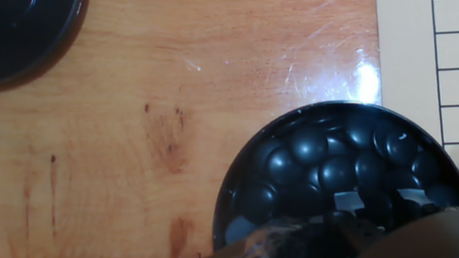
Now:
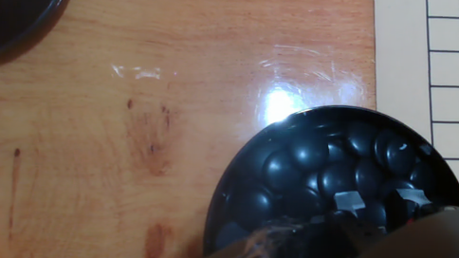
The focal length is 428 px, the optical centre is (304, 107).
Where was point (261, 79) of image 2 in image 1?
[266, 75]
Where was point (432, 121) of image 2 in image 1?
[441, 106]
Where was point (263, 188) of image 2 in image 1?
[267, 184]
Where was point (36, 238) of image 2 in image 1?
[75, 234]
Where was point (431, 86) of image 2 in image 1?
[438, 70]
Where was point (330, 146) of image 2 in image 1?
[330, 140]
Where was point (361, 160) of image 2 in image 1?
[362, 152]
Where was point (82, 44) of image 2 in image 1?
[100, 55]
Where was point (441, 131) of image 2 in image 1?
[450, 115]
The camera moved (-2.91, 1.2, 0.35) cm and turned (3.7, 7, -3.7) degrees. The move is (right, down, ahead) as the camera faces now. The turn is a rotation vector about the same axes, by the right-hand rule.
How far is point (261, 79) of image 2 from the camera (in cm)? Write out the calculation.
In image 1: (266, 75)
Lens distortion: small
With the camera's turn undone = (266, 75) rotated by (-3.7, -7, 3.7) degrees = (214, 98)
Shift in x = 214 - 261 = -47 px
Pixels from centre = 214 - 304 = -90 px
Depth = (focal length * move right - pixels from centre * move ahead) / shift = (428 * (-2.91) - (-90) * 0.35) / (-47) = (-1245.48 - (-31.5)) / (-47) = -1213.98 / (-47) = 25.8 cm
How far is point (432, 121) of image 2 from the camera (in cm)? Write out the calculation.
In image 1: (441, 106)
Lens distortion: small
With the camera's turn undone = (441, 106) rotated by (-3.7, -7, 3.7) degrees = (384, 140)
Shift in x = 384 - 432 = -48 px
Pixels from centre = 384 - 304 = 80 px
Depth = (focal length * move right - pixels from centre * move ahead) / shift = (428 * (-2.91) - 80 * 0.35) / (-48) = (-1245.48 - 28) / (-48) = -1273.48 / (-48) = 26.5 cm
